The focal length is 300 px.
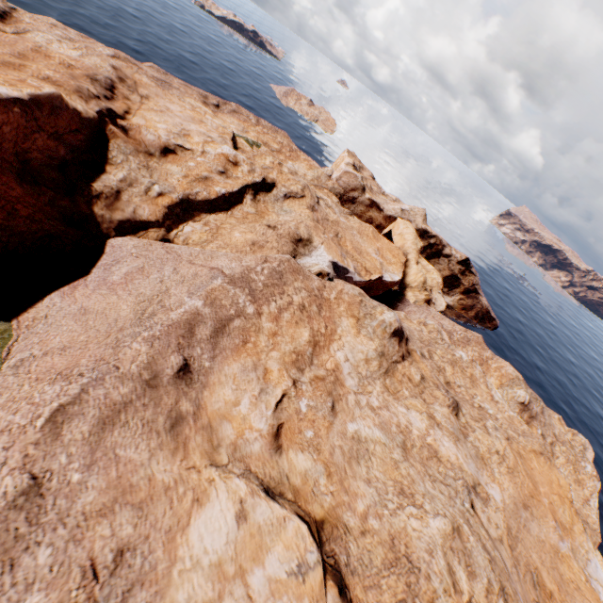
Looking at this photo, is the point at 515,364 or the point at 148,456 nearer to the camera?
the point at 148,456

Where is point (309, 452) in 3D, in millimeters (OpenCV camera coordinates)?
(455, 8597, 17141)

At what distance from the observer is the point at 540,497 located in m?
23.4

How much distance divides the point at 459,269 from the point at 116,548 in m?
70.6

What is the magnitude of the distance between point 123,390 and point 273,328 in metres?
9.89

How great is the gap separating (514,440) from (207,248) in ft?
105

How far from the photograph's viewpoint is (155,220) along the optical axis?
25.1 meters

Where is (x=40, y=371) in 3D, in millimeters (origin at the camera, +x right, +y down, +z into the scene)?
(-11660, 3130, 13445)

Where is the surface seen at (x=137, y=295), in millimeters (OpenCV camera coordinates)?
(-10225, -381, 18750)

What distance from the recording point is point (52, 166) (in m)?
20.3

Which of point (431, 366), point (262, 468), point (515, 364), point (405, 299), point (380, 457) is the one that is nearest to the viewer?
point (262, 468)

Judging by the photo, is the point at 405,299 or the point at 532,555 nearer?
the point at 532,555

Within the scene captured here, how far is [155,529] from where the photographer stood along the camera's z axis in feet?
35.9

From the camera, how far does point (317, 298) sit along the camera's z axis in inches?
1017

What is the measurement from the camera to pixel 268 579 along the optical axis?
38.3 feet

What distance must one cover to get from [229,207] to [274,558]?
93.6 ft

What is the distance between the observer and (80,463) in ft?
36.4

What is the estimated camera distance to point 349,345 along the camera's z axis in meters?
25.0

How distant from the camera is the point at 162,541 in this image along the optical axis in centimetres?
1079

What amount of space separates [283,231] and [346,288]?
8276 millimetres

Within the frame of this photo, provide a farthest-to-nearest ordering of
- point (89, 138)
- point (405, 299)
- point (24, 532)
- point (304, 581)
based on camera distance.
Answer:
point (405, 299), point (89, 138), point (304, 581), point (24, 532)

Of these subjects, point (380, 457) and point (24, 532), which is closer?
point (24, 532)

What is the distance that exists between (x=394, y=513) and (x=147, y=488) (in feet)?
40.9
